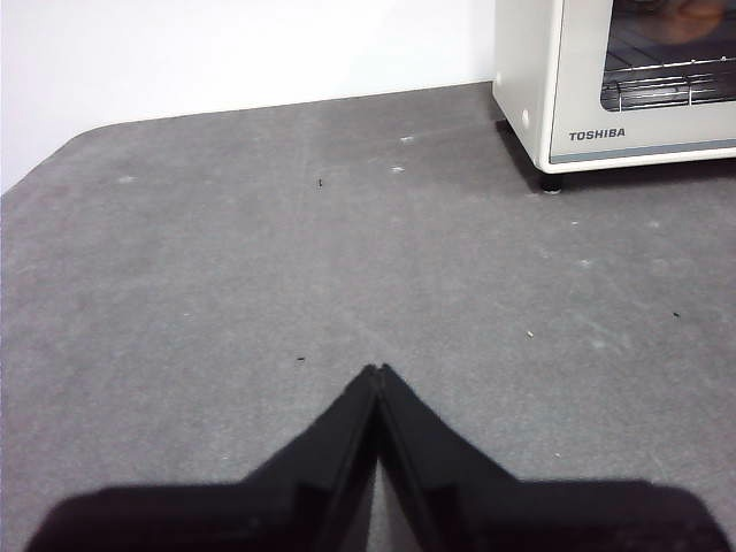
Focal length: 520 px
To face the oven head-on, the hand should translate 16.2 centimetres to the right and 6.9 centimetres up.
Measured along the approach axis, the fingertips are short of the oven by 29.3 centimetres.
